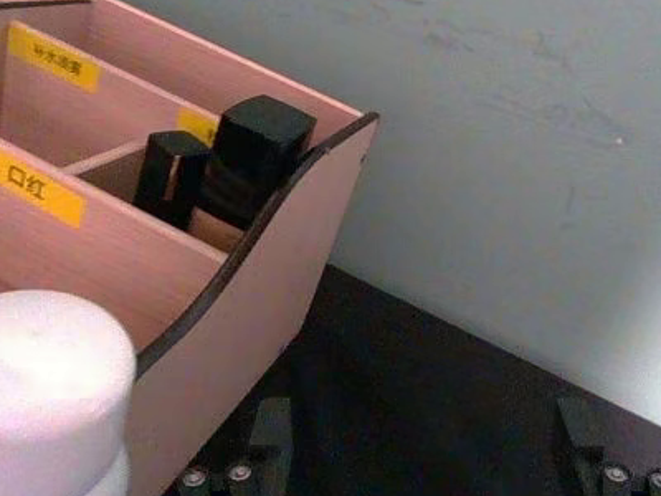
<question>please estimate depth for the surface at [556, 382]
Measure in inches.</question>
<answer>It's 16.1 in away.</answer>
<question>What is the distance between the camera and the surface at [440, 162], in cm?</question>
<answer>I'd say 40.8 cm.</answer>
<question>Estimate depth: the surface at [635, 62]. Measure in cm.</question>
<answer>About 34.3 cm.</answer>
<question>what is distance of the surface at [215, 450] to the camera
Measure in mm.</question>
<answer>Its depth is about 295 mm.</answer>
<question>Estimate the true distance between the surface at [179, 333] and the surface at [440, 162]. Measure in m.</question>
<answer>0.246 m or so.</answer>
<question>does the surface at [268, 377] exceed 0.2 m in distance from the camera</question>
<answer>Yes.</answer>
